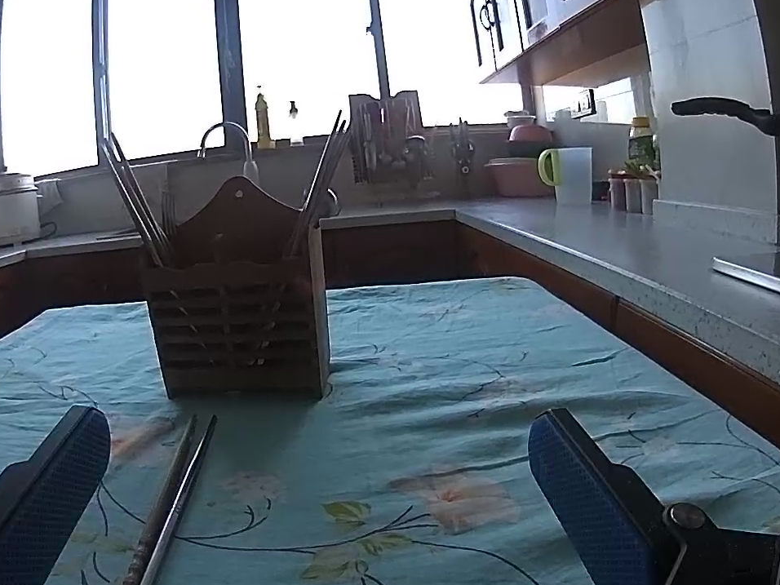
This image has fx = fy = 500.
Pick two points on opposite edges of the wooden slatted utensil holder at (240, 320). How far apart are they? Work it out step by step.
True span ≈ 18.6 cm
Opposite edges: (225, 182), (241, 390)
Span in pixels = √((241 − 225)² + (390 − 182)²) = 209 px
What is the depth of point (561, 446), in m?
0.087
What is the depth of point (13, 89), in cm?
216.7
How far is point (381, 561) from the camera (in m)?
0.203
